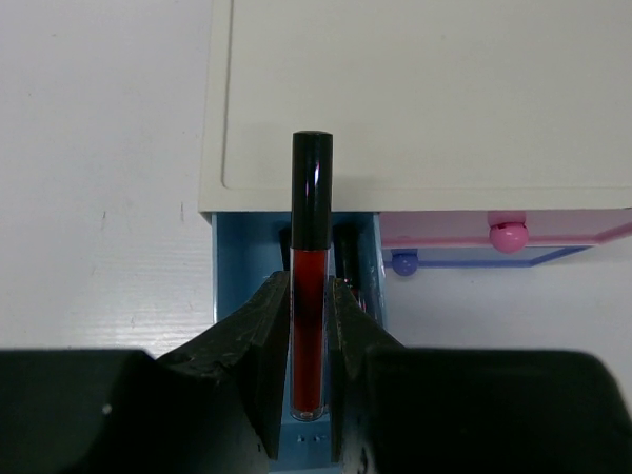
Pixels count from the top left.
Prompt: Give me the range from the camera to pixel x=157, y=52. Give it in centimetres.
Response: Approx. 38.1 cm.

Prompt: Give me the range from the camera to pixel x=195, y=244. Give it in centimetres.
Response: Approx. 33.6 cm.

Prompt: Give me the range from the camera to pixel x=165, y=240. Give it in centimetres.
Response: Approx. 33.7 cm.

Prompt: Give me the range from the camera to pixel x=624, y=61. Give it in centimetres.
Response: Approx. 19.5 cm.

